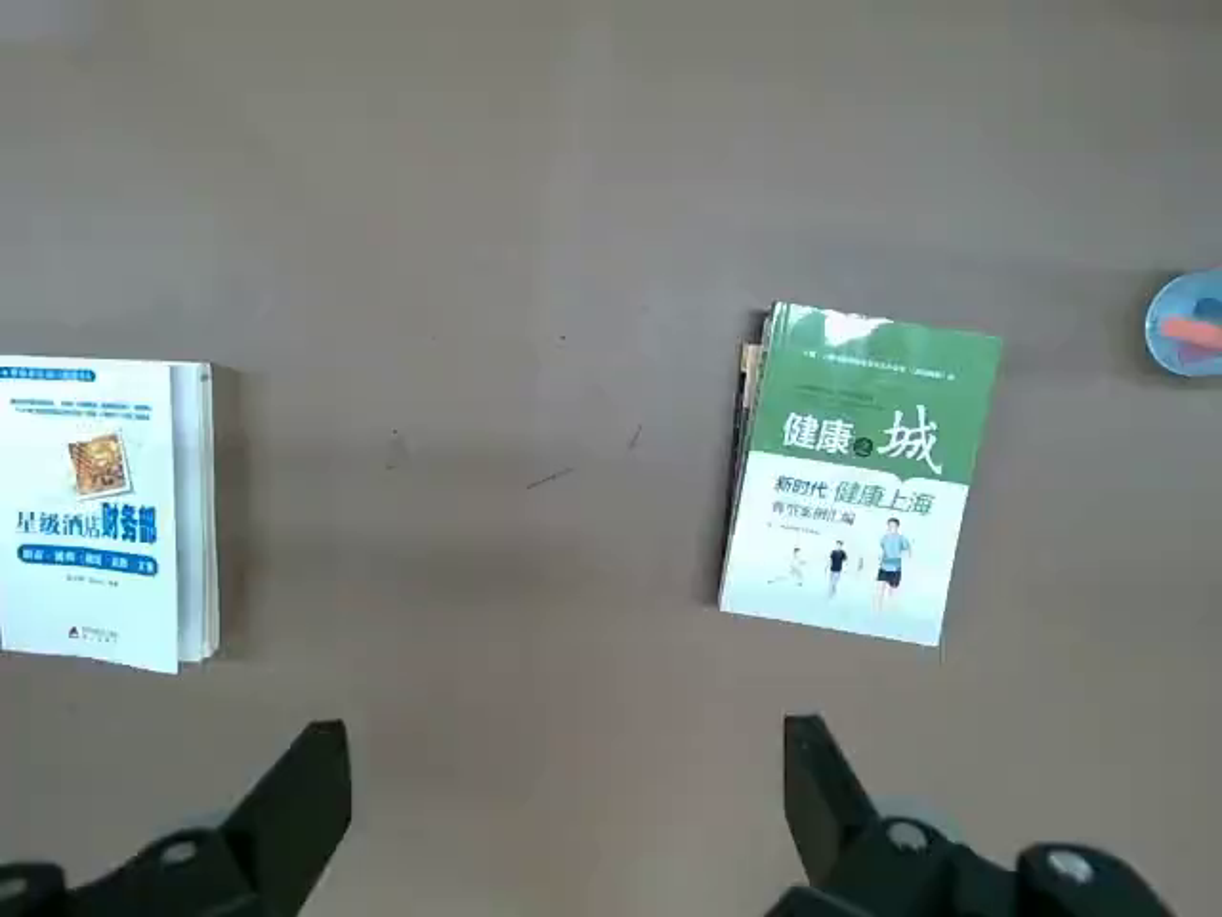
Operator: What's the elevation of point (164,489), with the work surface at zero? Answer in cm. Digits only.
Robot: 2.9
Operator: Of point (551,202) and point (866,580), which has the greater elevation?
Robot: point (866,580)
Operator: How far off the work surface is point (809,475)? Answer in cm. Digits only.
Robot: 4.0
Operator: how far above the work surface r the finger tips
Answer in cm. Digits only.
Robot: 44.6
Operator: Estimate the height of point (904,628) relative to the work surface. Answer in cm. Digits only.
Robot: 4.0
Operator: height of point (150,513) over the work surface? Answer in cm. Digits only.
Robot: 3.1
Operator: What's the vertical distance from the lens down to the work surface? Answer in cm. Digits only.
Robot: 59.5
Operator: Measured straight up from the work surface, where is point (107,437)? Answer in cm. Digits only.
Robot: 3.0
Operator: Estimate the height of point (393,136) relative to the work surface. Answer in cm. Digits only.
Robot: 0.0
